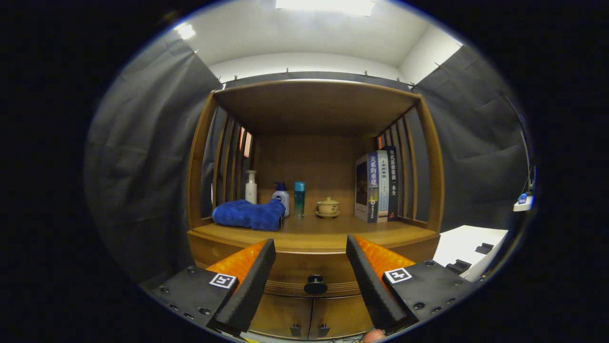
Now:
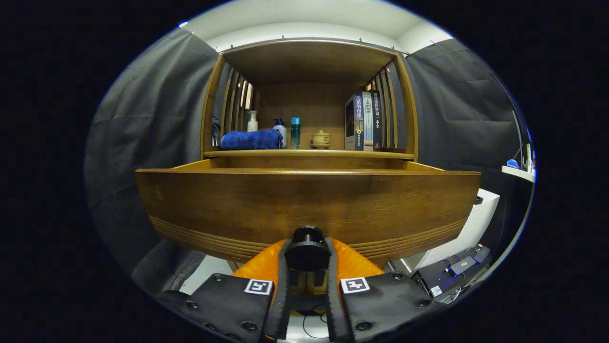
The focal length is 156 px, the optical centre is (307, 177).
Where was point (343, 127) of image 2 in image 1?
[352, 191]
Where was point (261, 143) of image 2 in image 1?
[259, 224]
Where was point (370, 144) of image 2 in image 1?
[384, 214]
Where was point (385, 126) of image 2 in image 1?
[402, 190]
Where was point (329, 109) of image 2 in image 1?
[337, 167]
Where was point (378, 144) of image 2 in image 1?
[393, 213]
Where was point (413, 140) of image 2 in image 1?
[438, 214]
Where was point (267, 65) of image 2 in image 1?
[267, 114]
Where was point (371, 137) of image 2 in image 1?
[386, 207]
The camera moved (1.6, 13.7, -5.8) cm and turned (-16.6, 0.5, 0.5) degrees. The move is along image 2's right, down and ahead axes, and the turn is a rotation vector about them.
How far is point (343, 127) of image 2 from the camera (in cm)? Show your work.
Same point in image 1: (352, 191)
Lens distortion: too large to triangulate
Depth ≈ 68.7 cm
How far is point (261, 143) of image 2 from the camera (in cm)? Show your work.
Same point in image 1: (259, 224)
Lens distortion: too large to triangulate
Depth ≈ 42.0 cm
